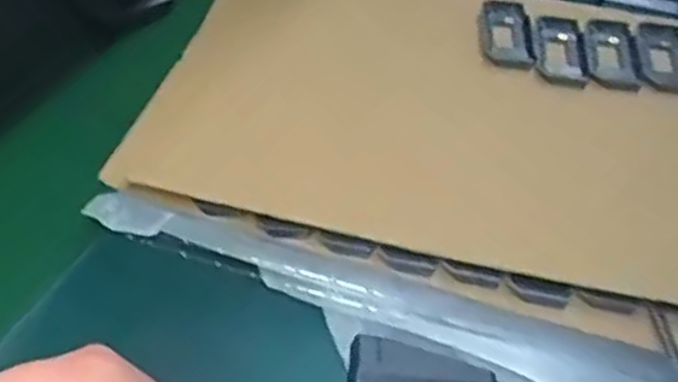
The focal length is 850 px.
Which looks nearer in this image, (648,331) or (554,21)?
(648,331)

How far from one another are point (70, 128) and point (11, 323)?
0.151m

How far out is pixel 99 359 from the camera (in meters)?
0.373

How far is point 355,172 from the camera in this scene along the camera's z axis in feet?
2.589

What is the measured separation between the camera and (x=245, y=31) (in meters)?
0.738

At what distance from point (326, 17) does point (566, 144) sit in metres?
0.217

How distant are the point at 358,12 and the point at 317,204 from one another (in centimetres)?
20.7

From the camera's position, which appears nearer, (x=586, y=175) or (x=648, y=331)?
(x=648, y=331)

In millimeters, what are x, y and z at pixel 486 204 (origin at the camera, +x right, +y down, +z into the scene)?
(129, 11, 770)

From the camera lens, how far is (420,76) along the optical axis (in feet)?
2.283

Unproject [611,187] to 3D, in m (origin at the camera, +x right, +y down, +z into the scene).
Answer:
(0.216, -0.004, 0.709)

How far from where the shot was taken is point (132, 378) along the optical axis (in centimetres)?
38.3

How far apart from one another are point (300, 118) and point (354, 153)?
0.189 ft

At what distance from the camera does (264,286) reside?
55.6cm

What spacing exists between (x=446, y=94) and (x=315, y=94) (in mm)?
119

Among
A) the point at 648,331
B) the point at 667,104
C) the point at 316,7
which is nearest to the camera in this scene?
the point at 648,331

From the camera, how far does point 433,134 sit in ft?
2.414

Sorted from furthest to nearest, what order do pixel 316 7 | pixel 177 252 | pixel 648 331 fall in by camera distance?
pixel 316 7
pixel 177 252
pixel 648 331

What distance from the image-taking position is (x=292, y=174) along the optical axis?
80.3 centimetres

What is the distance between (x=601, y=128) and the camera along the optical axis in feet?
2.186

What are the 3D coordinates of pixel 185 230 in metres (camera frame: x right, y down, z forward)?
(-0.101, 0.026, 0.552)

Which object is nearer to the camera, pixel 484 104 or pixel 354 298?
pixel 354 298

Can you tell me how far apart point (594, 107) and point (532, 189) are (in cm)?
11.1
